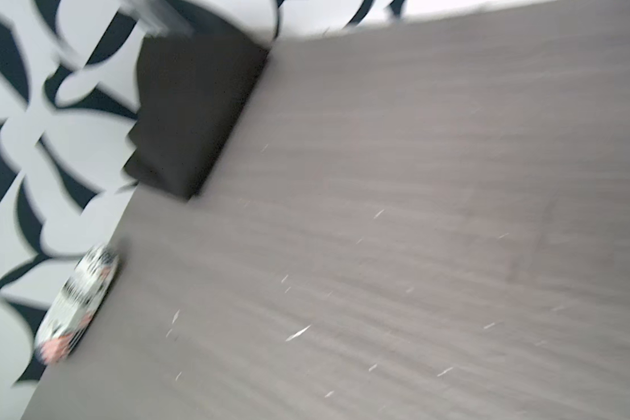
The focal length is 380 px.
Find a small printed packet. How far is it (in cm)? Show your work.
Location: (78, 303)
Endpoints: (57, 293), (94, 315)
Apparent size = √((94 - 57)² + (315 - 293)²) = 43 px
True size ≈ 5.7 cm
Distance from the camera = focal length × true size / apparent size = 380 × 5.7 / 43 = 50.4 cm
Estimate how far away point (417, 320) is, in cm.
29.1
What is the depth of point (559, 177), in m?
0.276
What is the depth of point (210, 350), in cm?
39.2
